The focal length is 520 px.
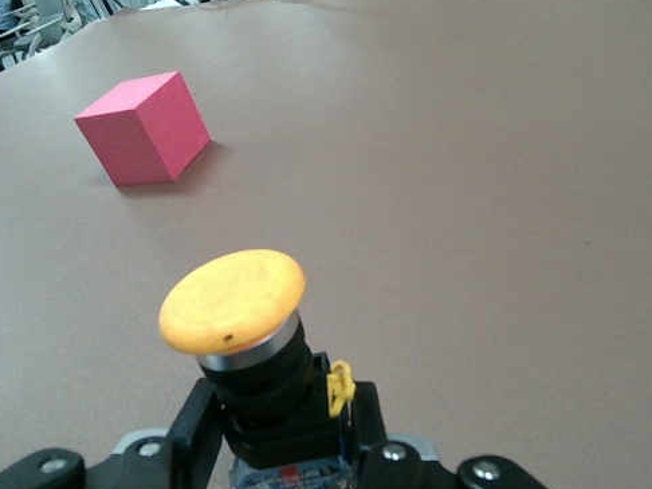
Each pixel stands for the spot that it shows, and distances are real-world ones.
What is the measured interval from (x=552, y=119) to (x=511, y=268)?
12.2cm

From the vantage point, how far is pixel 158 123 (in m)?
0.356

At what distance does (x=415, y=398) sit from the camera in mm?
180

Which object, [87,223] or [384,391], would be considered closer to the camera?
[384,391]

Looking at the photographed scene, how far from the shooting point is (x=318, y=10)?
0.631m

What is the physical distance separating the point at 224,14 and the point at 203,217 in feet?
1.897

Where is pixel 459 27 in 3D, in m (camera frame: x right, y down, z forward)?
(0.115, -0.187, 0.443)

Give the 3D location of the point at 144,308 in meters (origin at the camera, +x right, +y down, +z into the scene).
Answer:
(-0.093, 0.033, 0.265)

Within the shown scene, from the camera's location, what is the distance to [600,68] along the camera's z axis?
319 millimetres

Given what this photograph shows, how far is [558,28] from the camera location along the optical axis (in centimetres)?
38.2

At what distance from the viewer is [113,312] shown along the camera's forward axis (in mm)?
270

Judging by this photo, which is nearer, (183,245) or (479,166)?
(479,166)

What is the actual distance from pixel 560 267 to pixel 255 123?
0.273 m

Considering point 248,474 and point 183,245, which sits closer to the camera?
point 248,474

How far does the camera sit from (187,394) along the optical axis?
8.35 inches

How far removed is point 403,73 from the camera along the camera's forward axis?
1.327 feet

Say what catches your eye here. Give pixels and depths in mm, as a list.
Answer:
- button (232, 298): 120 mm

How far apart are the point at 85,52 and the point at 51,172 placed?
1.705 feet
